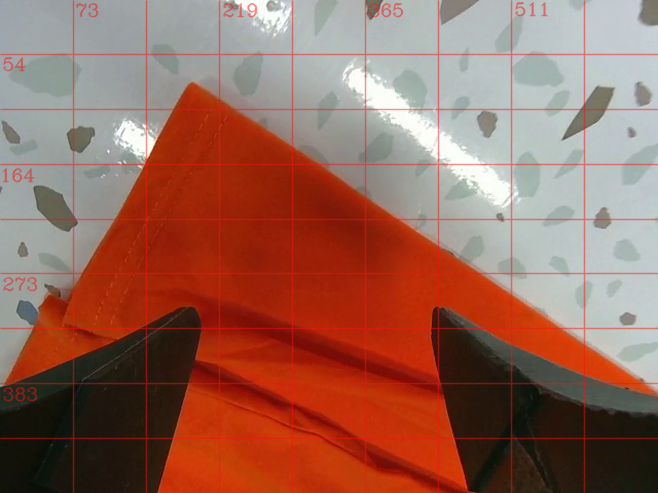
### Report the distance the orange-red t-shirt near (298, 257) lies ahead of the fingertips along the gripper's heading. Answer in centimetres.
4 cm.

